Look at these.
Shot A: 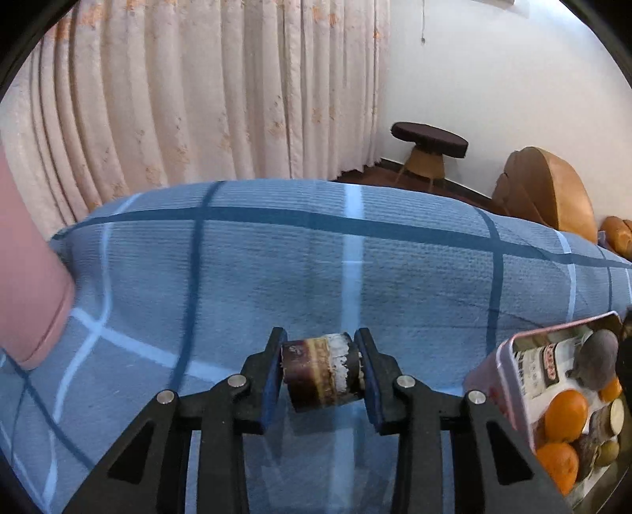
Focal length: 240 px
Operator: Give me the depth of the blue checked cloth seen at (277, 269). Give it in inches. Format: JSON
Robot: {"result_in": 5.7}
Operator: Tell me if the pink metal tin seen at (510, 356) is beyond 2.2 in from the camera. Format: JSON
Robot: {"result": true}
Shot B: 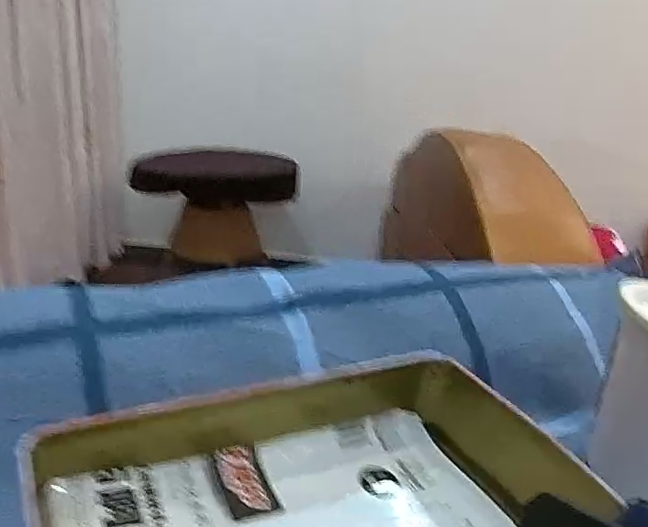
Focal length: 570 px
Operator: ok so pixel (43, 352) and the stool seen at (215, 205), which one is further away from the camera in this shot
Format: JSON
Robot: {"result": "stool seen at (215, 205)"}
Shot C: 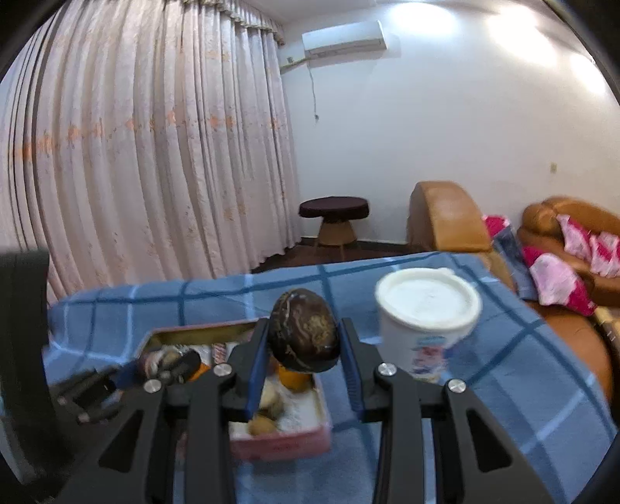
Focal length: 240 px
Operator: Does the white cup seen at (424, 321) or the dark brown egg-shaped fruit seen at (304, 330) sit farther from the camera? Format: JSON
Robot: {"result": "white cup"}
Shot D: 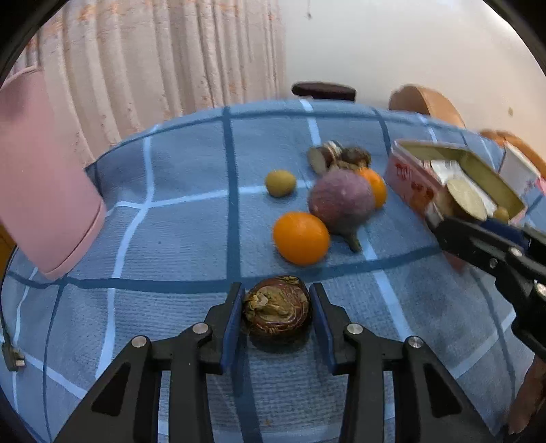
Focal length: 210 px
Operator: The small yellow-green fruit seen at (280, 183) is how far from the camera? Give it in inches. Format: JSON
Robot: {"result_in": 7.4}
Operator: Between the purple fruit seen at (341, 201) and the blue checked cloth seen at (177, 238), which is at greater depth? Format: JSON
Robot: {"result": "blue checked cloth"}
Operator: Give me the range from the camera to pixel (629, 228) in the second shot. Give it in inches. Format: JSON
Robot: {"result_in": 96.9}
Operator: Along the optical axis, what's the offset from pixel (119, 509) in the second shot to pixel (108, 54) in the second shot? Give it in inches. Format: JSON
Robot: {"result_in": 77.0}
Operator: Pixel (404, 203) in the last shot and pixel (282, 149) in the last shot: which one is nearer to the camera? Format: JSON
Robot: {"result": "pixel (404, 203) in the last shot"}
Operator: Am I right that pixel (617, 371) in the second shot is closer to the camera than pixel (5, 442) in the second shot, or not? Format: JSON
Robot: {"result": false}
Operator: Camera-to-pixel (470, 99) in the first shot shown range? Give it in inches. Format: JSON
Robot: {"result_in": 54.4}
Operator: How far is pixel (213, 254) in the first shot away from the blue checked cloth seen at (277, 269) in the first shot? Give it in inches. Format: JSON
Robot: {"result_in": 1.7}
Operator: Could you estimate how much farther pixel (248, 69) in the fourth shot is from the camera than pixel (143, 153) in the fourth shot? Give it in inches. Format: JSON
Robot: {"result_in": 45.2}
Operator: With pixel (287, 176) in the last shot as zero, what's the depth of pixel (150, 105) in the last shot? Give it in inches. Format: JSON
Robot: {"result_in": 22.0}
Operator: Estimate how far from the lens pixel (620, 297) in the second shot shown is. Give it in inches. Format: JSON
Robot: {"result_in": 10.5}
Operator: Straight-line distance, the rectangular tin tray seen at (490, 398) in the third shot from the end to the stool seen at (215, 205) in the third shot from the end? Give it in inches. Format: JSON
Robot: {"result_in": 72.1}
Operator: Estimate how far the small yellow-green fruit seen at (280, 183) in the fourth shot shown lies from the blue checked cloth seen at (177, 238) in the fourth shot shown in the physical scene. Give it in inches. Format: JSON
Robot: {"result_in": 4.1}
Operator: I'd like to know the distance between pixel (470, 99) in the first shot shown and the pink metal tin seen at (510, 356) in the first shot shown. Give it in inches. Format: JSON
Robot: {"result_in": 92.6}
